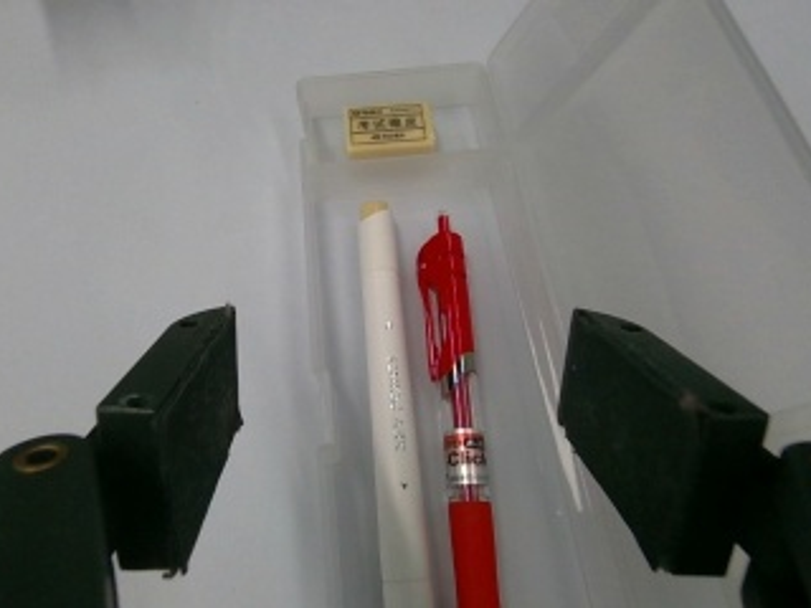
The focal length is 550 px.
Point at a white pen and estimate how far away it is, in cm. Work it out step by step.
Location: (396, 475)
Opposite edges: (371, 407), (411, 404)
Span in the image = sqrt((411 - 371)**2 + (407 - 404)**2) = 40 px
Real span ~ 1.2 cm
Depth = focal length * real span / span in the image = 550 * 1.2 / 40 = 16.5 cm
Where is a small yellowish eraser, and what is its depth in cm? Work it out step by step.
Location: (389, 130)
Opposite edges: (345, 134), (430, 127)
Span in the image = sqrt((430 - 345)**2 + (134 - 127)**2) = 85 px
Real span ~ 3.2 cm
Depth = focal length * real span / span in the image = 550 * 3.2 / 85 = 20.7 cm
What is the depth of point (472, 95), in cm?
22.1
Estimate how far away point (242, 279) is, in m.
0.19
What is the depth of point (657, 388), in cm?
7.4
